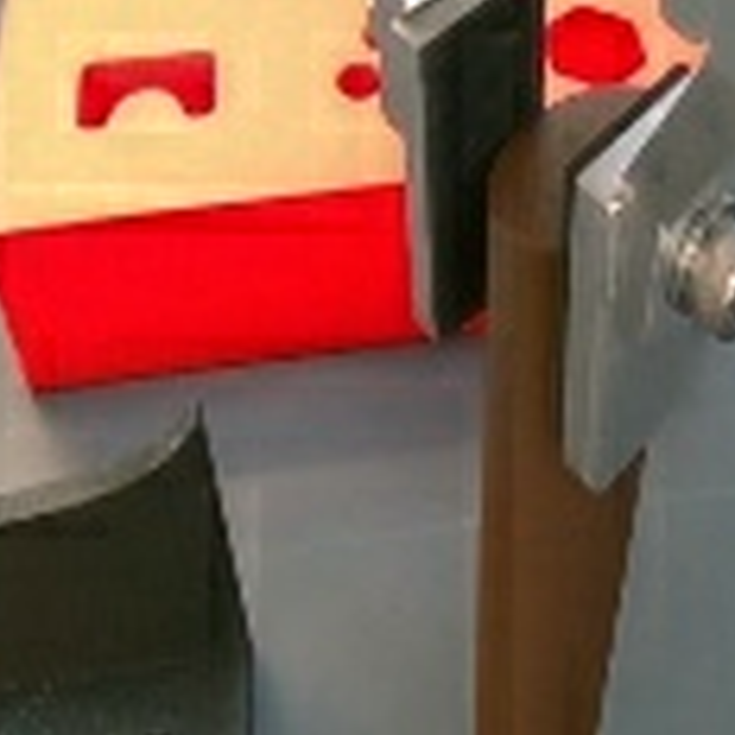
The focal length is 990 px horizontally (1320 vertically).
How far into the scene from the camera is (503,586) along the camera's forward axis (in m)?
0.184

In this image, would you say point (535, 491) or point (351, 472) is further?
point (351, 472)

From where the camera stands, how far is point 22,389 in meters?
0.329

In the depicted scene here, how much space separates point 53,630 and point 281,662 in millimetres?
58

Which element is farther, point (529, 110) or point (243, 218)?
point (243, 218)

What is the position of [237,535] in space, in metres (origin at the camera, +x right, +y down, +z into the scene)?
(-0.037, 0.037, 0.294)

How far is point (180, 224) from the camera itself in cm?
29.7

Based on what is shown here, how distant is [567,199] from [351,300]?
181mm

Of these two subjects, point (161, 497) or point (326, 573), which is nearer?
point (161, 497)

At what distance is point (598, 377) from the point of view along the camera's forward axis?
13.5cm

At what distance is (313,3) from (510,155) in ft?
0.690

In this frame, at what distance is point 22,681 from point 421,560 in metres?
0.109

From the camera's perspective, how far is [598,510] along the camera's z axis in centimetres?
17.3

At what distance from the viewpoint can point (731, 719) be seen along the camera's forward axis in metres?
0.252

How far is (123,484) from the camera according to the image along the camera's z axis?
225 mm

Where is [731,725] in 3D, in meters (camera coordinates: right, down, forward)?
(0.098, 0.072, 0.251)

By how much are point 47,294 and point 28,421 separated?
1.35 inches

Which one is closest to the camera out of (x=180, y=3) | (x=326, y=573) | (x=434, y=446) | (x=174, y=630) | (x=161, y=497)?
(x=161, y=497)

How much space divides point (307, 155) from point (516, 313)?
16.5 cm

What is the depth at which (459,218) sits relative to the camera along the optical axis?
5.88 inches

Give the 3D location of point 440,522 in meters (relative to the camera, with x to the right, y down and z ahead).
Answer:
(0.022, 0.035, 0.292)

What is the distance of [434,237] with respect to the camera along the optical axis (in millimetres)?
149

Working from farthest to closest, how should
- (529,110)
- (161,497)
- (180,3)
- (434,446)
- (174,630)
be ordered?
(180,3)
(434,446)
(174,630)
(161,497)
(529,110)
